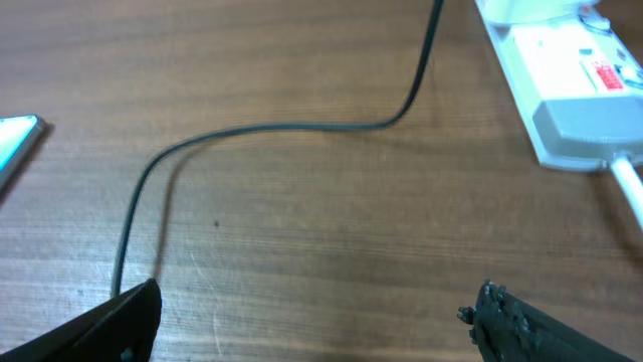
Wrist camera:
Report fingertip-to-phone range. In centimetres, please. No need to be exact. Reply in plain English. From the end effector fingertips to the phone it is 30cm.
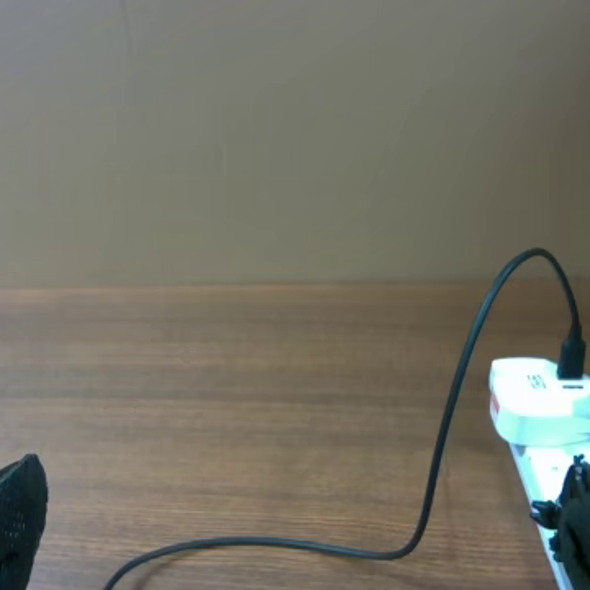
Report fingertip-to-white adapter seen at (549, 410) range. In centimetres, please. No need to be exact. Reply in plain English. From the end effector fingertips to the white adapter seen at (549, 410) it is 27cm.
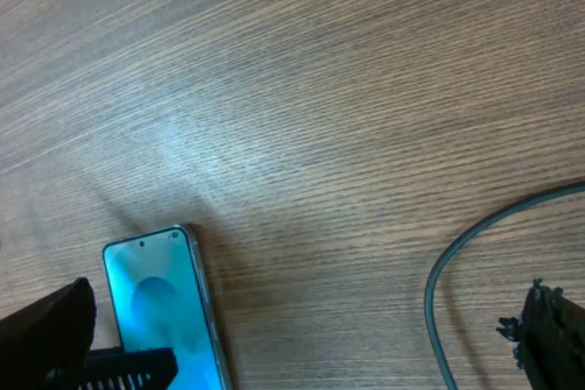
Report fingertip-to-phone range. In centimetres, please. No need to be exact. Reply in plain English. From the end effector fingertips to the phone it is 19cm.
